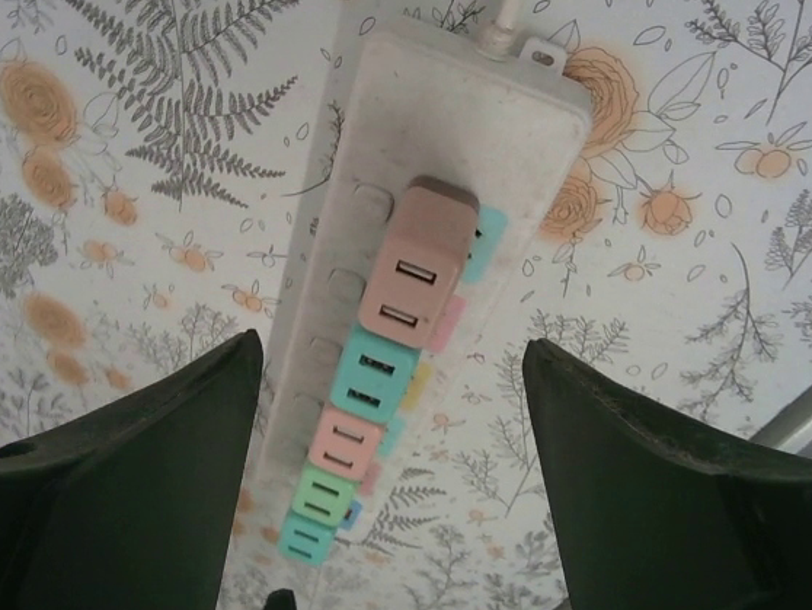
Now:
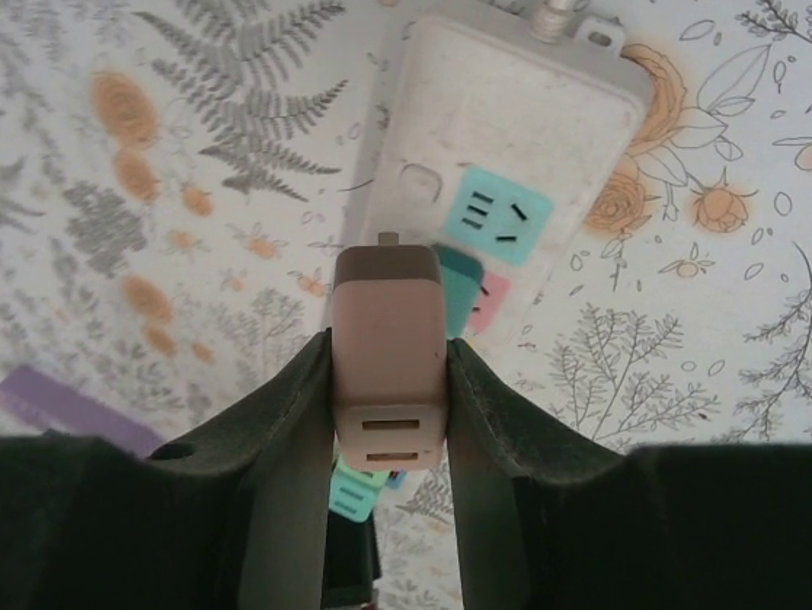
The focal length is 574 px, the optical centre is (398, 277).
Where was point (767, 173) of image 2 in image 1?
[710, 176]
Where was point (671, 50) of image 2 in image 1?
[625, 54]
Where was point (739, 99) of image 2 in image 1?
[687, 104]
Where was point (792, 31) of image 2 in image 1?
[734, 39]
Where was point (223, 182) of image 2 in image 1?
[152, 187]
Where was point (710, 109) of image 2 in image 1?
[660, 113]
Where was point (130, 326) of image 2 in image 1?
[31, 353]
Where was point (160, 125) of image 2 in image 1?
[81, 123]
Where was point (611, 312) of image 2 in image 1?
[561, 318]
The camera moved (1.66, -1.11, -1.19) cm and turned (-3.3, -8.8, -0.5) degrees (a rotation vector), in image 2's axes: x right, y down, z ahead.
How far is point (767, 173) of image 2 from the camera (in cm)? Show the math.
Match in image 1: (710, 176)
Lens distortion: small
With the camera's turn undone = (710, 176) rotated by (3.3, 8.8, 0.5) degrees = (842, 132)
Disparity in x = 842 - 767 = 75 px
Pixels from centre = 842 - 398 = 444 px
Depth = (focal length × move right - pixels from centre × move ahead) / disparity = (574 × 1.66 - 444 × (-1.19)) / 75 = (952.84 - (-528.36)) / 75 = 1481.2 / 75 = 19.7 cm
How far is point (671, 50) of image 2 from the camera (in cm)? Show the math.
Match in image 1: (625, 54)
Lens distortion: small
With the camera's turn undone = (625, 54) rotated by (3.3, 8.8, 0.5) degrees = (745, -2)
Disparity in x = 745 - 671 = 74 px
Pixels from centre = 745 - 398 = 347 px
Depth = (focal length × move right - pixels from centre × move ahead) / disparity = (574 × 1.66 - 347 × (-1.19)) / 74 = (952.84 - (-412.93)) / 74 = 1365.77 / 74 = 18.5 cm
